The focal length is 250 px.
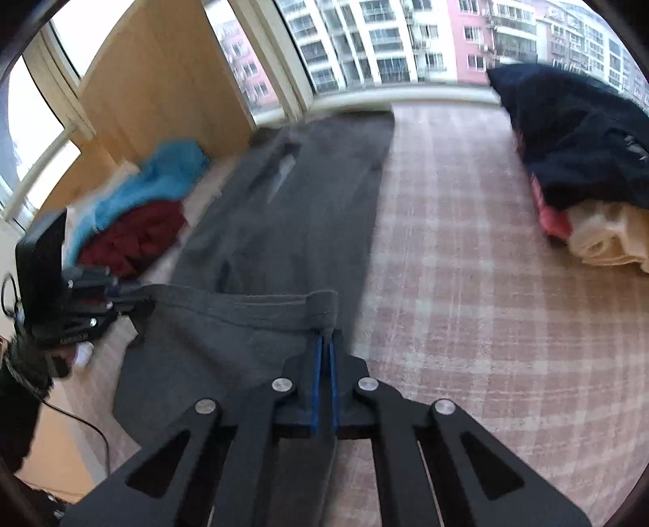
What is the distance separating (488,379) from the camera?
0.436 feet

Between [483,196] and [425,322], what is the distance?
0.15 meters

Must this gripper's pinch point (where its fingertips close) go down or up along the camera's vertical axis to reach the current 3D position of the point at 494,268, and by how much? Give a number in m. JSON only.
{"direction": "up", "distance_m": 0.039}

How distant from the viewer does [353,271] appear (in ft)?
0.67

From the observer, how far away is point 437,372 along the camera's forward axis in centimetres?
14.9

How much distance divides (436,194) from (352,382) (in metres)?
0.21

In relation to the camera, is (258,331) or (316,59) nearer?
(258,331)

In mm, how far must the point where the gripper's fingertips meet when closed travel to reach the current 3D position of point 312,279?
77

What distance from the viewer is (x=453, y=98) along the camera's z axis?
0.30m

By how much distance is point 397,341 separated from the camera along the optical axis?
0.560 feet

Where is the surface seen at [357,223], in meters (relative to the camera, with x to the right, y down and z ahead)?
(0.031, -0.046, 0.230)

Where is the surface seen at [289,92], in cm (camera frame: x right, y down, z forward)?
(-6.3, -32.1, 35.9)

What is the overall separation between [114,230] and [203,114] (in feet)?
0.87

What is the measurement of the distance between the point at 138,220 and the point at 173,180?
0.374ft

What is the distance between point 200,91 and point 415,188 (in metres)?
0.41

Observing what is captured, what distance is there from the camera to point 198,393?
168 millimetres

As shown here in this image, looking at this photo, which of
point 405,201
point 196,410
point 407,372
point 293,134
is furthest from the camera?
point 293,134

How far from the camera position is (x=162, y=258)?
1.059 feet

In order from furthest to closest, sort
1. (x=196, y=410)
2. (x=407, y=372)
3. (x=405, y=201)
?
1. (x=405, y=201)
2. (x=407, y=372)
3. (x=196, y=410)

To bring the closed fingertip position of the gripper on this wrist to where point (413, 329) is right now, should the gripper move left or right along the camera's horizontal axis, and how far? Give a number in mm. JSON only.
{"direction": "right", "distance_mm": 64}

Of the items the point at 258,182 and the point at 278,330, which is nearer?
the point at 278,330

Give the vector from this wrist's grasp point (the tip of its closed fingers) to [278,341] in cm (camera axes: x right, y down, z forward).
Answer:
(-3.2, 1.0, 3.1)

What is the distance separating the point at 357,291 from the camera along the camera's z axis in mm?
195

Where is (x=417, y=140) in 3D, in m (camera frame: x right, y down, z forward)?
(0.127, -0.177, 0.287)

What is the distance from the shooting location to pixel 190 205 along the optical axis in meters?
0.38

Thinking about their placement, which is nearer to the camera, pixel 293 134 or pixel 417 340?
pixel 417 340

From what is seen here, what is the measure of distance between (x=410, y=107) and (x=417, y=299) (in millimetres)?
356
